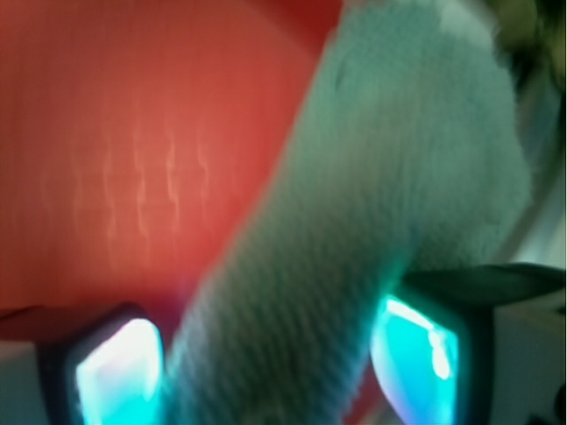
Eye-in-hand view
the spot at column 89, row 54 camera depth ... 0.081 metres
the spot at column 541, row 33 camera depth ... 0.091 metres
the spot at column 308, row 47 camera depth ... 0.085 metres
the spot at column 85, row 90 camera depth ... 0.080 metres
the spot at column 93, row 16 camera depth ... 0.082 metres
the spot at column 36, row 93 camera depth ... 0.080 metres
